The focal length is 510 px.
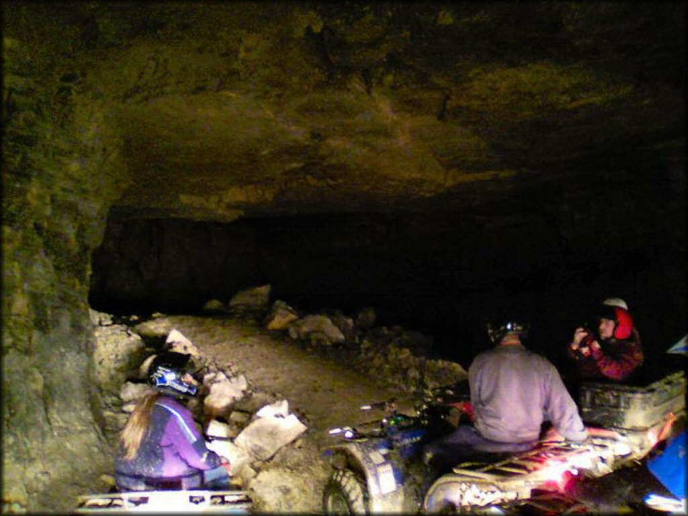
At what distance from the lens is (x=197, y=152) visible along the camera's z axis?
6898 mm

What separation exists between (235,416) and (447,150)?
454 centimetres

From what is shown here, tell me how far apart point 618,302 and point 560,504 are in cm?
251

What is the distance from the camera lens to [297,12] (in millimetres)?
4430

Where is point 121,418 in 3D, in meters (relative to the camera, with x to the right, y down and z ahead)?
(-2.40, 1.73, 5.52)

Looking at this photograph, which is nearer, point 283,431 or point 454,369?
point 283,431

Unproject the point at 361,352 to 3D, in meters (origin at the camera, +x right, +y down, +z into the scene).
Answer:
(0.30, 1.60, 8.65)

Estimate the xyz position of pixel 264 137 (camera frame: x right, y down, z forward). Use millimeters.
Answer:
(-1020, -1545, 6547)

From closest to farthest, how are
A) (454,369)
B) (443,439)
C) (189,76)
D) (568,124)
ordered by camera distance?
1. (443,439)
2. (189,76)
3. (568,124)
4. (454,369)

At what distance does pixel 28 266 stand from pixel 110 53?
6.87 ft

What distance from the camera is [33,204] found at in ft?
15.2

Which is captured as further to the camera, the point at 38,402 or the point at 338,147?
the point at 338,147

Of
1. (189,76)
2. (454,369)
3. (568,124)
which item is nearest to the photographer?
(189,76)

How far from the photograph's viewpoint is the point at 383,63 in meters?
5.18

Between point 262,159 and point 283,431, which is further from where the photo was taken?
point 262,159

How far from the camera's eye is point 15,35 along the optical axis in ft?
14.2

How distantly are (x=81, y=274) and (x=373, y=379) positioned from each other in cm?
430

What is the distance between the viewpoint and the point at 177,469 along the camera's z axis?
418 centimetres

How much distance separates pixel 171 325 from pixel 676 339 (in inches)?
344

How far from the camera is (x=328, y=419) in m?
6.10

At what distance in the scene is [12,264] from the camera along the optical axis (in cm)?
437

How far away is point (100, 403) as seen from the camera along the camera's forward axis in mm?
5320

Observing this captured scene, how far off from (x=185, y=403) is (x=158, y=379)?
5.42ft
